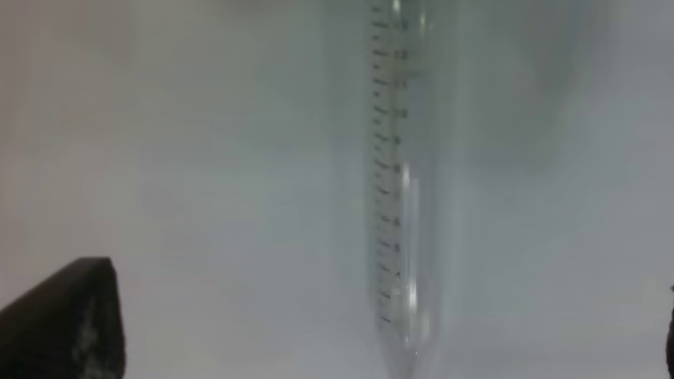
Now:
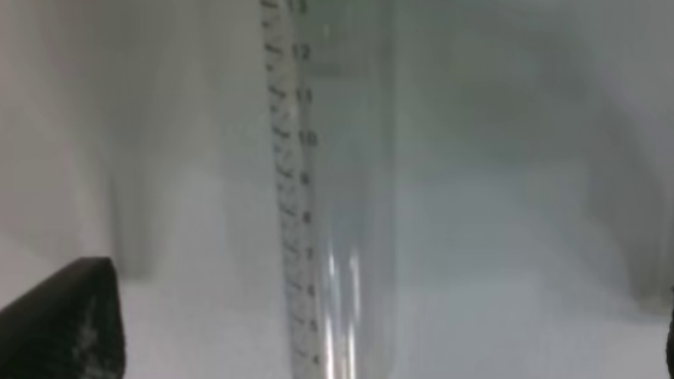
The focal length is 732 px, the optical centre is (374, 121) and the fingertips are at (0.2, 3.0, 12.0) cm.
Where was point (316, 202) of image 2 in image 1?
[404, 158]
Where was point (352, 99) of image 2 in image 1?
[434, 88]
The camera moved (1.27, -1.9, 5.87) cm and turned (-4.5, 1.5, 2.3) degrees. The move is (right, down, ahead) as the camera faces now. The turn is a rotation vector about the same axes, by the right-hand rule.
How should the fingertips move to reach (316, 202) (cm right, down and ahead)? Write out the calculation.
Match in image 1: (404, 158)
Lens distortion: small
With the camera's turn undone = (404, 158) rotated by (4.5, -1.5, -2.3) degrees = (385, 100)
Disparity in y = 100 - 202 = -102 px
Pixels from centre = 100 - 121 = -21 px
Depth = (focal length * move down - pixels from centre * move ahead) / disparity = (732 * (-1.9) - (-21) * 5.87) / (-102) = (-1390.8 - (-123.27)) / (-102) = -1267.53 / (-102) = 12.4 cm
Right of the camera = (x - centre x) * depth / focal length = (316 - 374) * 12.4 / 732 = -1.0 cm
Down from the camera = (y - centre y) * depth / focal length = (202 - 121) * 12.4 / 732 = 1.4 cm
From the fingertips = (right, down, depth) - fingertips = (-1.0, 1.4, 12.4) - (0.2, 3.0, 12.0) = (-1.2, -1.6, 0.4) cm
Is that point where the fingertips would close? maybe
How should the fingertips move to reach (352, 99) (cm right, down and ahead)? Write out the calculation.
Match in image 1: (434, 88)
Lens distortion: small
With the camera's turn undone = (434, 88) rotated by (4.5, -1.5, -2.3) degrees = (413, 28)
Disparity in y = 28 - 99 = -71 px
Pixels from centre = 28 - 121 = -93 px
Depth = (focal length * move down - pixels from centre * move ahead) / disparity = (732 * (-1.9) - (-93) * 5.87) / (-71) = (-1390.8 - (-545.91)) / (-71) = -844.89 / (-71) = 11.9 cm
Right of the camera = (x - centre x) * depth / focal length = (352 - 374) * 11.9 / 732 = -0.4 cm
Down from the camera = (y - centre y) * depth / focal length = (99 - 121) * 11.9 / 732 = -0.4 cm
From the fingertips = (right, down, depth) - fingertips = (-0.4, -0.4, 11.9) - (0.2, 3.0, 12.0) = (-0.6, -3.4, -0.1) cm
Is that point where the fingertips would close? no
